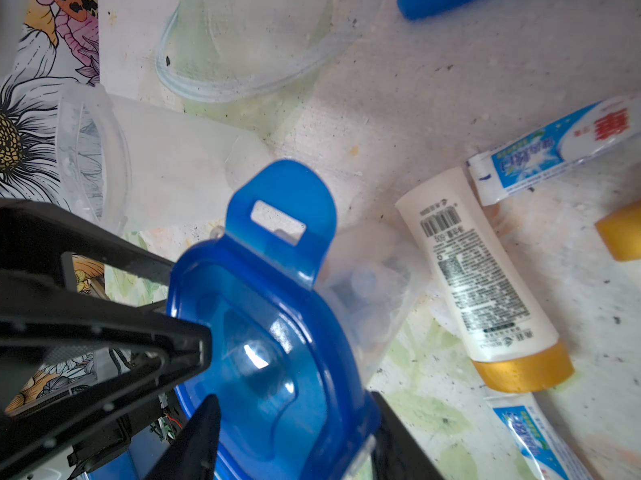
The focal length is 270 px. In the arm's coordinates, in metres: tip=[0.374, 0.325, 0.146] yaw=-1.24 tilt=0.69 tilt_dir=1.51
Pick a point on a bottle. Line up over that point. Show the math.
Bottle: pixel (518, 353)
Going straight down, the gripper lands at: (293, 403)
Offset right in the picture ≈ 0.066 m
Offset up in the picture ≈ -0.012 m (measured parallel to the ground, though from here the point appears above the landing spot)
Picture right, in the arm's axes = (cos(yaw), sin(yaw)) = (cos(-1.24), sin(-1.24)) = (0.325, -0.946)
Picture up, in the arm's axes = (-sin(yaw), cos(yaw)) = (0.946, 0.325)
Move = offset right · picture right + offset up · picture up = 0.066 · (0.325, -0.946) + (-0.012) · (0.946, 0.325) = (0.010, -0.066) m
Target = tip + move = (0.374, 0.325) + (0.010, -0.066) = (0.384, 0.259) m
Length of the move = √(0.010² + (-0.066)²) = 0.067 m
Lined up to begin with (within 0.02 m)? 0.067 ≥ 0.02, so no
